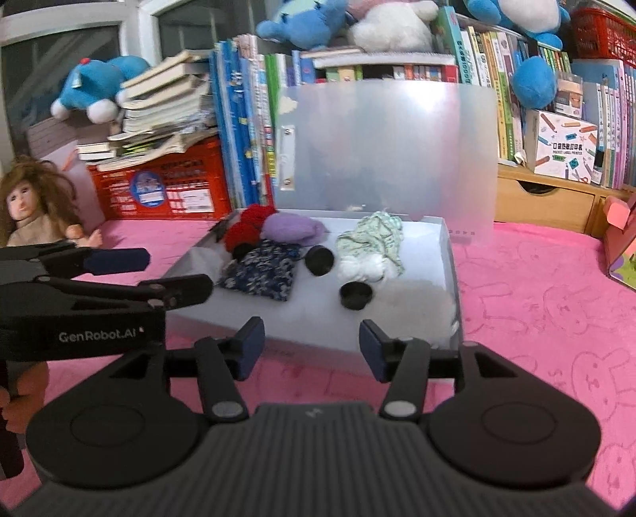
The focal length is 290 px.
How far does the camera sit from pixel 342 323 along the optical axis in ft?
0.887

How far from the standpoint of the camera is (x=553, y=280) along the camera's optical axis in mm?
281

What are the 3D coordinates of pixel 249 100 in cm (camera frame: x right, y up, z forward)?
(-10.0, 23.2, 40.3)

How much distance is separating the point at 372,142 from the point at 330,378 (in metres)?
0.309

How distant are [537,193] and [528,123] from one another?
4.45 inches

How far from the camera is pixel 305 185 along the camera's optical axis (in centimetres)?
42.8

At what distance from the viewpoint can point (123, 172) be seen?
1.678 feet

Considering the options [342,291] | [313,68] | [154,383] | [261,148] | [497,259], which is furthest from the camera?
[261,148]

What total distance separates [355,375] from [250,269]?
16.0 cm

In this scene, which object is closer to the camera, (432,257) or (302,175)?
(432,257)

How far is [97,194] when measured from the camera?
22.04 inches

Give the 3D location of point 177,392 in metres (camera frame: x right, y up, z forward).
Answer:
(-0.117, -0.120, 0.214)

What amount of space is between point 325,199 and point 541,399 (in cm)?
39.8

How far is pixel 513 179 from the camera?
1.167 ft

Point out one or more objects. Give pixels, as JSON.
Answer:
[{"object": "doll", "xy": [30, 208]}]

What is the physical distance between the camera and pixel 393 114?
1.193ft

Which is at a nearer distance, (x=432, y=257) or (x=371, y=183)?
(x=432, y=257)

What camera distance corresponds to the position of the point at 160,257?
41.0 cm
